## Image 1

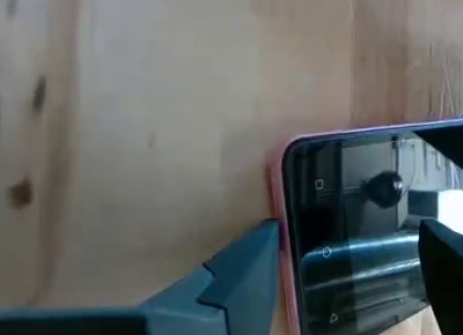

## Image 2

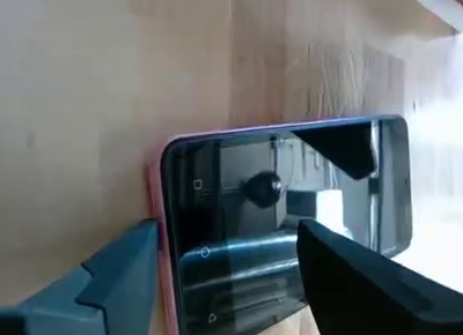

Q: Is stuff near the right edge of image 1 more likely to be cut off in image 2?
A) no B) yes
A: A
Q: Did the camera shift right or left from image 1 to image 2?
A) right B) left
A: A
